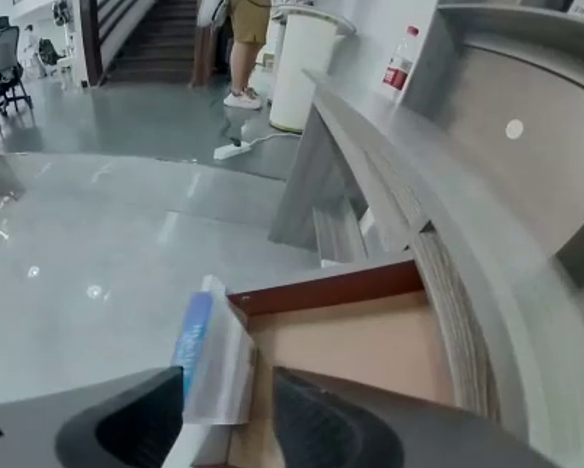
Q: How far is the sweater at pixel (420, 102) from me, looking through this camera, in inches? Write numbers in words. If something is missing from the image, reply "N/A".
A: N/A
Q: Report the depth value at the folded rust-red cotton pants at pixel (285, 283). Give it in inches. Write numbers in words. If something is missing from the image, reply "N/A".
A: N/A
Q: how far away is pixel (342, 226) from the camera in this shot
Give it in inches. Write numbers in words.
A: Thirty-three inches
